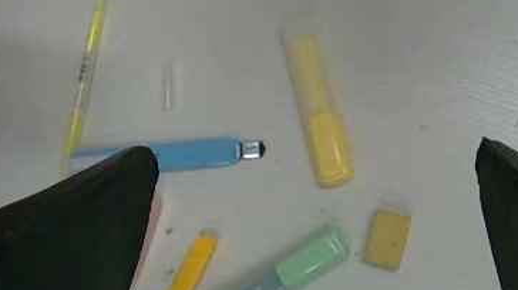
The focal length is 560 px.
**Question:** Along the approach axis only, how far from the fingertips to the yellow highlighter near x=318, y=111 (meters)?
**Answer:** About 0.142 m along the axis.

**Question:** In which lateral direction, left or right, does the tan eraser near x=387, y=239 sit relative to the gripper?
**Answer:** My answer: right.

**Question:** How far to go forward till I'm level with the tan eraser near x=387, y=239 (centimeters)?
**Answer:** 6.6 cm forward.

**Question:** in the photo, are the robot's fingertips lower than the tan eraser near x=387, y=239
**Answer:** No.

